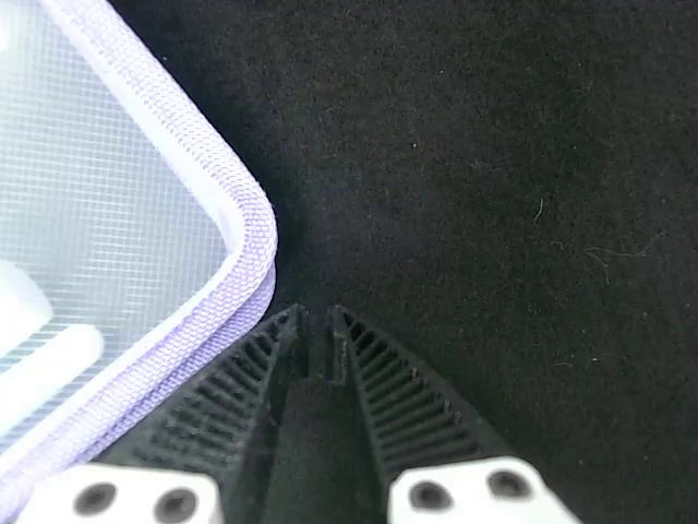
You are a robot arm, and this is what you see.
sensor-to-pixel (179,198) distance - 0.185 metres.
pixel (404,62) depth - 0.190 metres.
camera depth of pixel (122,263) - 0.180 metres.
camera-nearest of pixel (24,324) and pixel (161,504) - Pixel (161,504).
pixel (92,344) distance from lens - 0.175 metres.
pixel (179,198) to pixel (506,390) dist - 0.142 metres.
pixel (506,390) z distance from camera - 0.185 metres.
